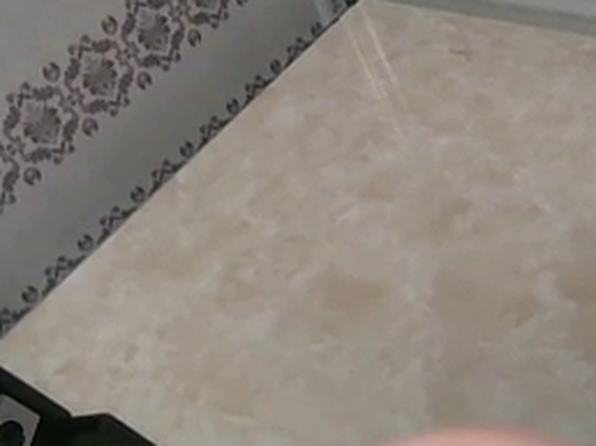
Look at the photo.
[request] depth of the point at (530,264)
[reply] 52.1 cm
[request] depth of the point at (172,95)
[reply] 79.1 cm
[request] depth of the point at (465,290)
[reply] 52.8 cm
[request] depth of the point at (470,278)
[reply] 53.2 cm
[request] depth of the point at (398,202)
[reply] 60.4 cm
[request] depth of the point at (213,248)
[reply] 64.6 cm
